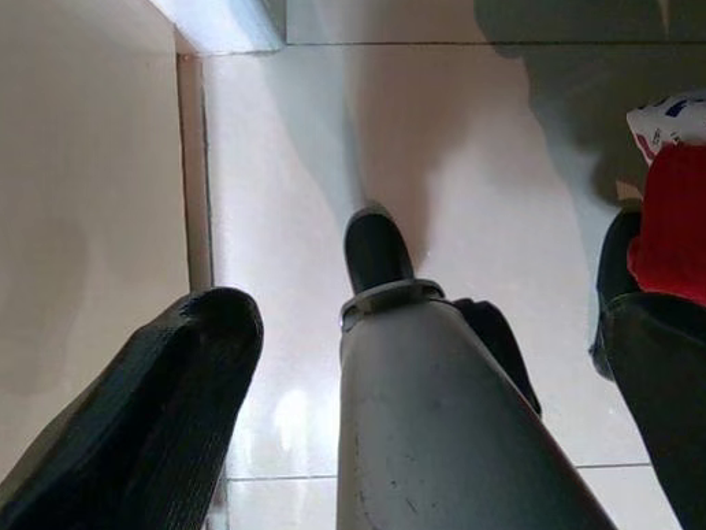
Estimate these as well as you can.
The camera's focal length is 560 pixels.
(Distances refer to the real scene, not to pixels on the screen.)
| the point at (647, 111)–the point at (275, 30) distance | 34 centimeters |
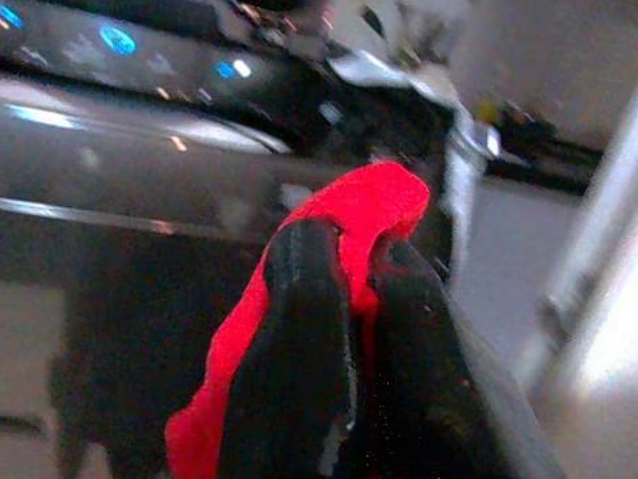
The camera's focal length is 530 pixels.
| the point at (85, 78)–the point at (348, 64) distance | 34 centimeters |
